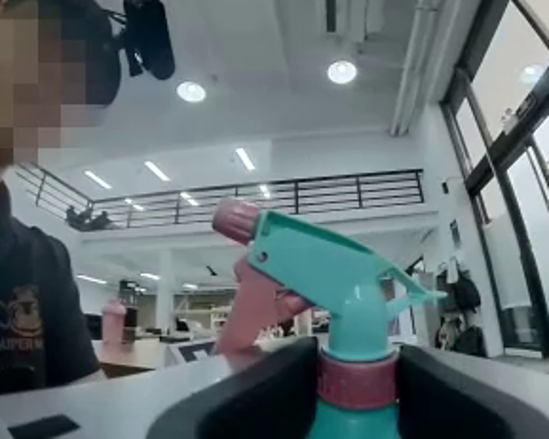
estimated depth of point (411, 38) ... 3.2 m.
depth at point (483, 185) ... 3.2 m.
farther from viewpoint point (152, 171) vs point (430, 208) ... Point (152, 171).
point (114, 211) depth ... 6.3 m.
estimated depth of point (456, 272) ... 3.5 m.
camera-to-point (143, 166) distance ... 6.4 m.
estimated 3D distance, point (483, 185) to point (411, 38) ... 2.3 m.
Distance (point (430, 208), point (152, 171)) ... 5.6 m.
